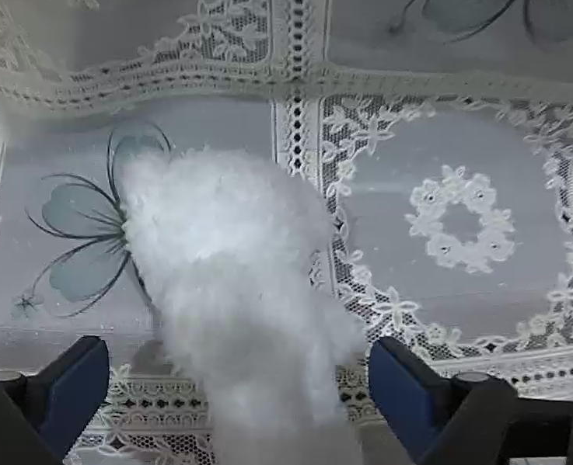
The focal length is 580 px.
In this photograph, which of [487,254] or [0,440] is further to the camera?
[487,254]

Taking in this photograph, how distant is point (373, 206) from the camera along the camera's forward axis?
21.5cm

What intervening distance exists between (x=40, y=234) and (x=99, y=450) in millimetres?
80

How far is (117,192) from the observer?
0.208m

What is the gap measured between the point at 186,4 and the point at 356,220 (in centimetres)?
9.9

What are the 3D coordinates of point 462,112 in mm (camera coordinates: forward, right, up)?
(204, 65, 44)

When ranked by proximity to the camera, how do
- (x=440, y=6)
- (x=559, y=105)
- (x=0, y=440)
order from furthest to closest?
(x=559, y=105)
(x=440, y=6)
(x=0, y=440)

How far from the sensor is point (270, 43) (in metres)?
0.169

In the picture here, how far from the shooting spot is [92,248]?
19.7 cm

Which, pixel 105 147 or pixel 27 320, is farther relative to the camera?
pixel 105 147

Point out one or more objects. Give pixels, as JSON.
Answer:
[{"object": "fluffy white plush toy", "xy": [239, 282]}]

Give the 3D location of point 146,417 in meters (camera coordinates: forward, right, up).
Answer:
(0.171, -0.043, -0.058)

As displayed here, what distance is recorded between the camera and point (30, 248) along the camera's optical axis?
192mm

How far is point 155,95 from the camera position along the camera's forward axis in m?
0.196

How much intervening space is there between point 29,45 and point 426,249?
0.155 metres

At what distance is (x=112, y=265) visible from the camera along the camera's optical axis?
0.195 metres

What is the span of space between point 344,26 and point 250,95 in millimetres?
49

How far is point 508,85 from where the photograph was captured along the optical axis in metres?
0.184
